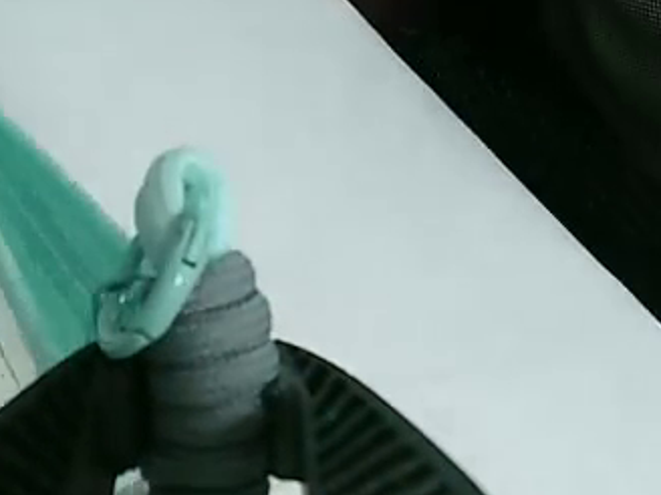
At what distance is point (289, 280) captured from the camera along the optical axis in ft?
1.57

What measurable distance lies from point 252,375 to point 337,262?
37.7cm

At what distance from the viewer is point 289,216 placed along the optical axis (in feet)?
1.64

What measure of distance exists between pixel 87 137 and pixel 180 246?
14.60 inches

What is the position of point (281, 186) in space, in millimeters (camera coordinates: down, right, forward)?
(-34, -28, 507)

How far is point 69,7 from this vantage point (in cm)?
50.3

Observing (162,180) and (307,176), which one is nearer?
(162,180)

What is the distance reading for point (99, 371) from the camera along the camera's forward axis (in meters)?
0.12

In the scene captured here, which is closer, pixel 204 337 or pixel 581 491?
pixel 204 337

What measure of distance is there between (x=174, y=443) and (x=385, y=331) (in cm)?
37.3

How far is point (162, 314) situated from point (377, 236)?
40.4 cm

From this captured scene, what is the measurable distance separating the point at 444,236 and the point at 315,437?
17.09 inches

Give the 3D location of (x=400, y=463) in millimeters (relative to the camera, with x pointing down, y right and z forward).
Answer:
(24, 8, 104)

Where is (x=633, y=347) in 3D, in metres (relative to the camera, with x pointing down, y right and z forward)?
(0.058, 0.176, 0.554)

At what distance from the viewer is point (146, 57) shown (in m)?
0.51

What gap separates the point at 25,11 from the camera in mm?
487

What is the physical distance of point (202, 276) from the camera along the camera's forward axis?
12.1 cm

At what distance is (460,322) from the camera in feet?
1.68

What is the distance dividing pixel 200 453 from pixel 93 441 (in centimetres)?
1.8

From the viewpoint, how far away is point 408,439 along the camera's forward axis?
108 mm

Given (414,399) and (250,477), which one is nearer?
(250,477)
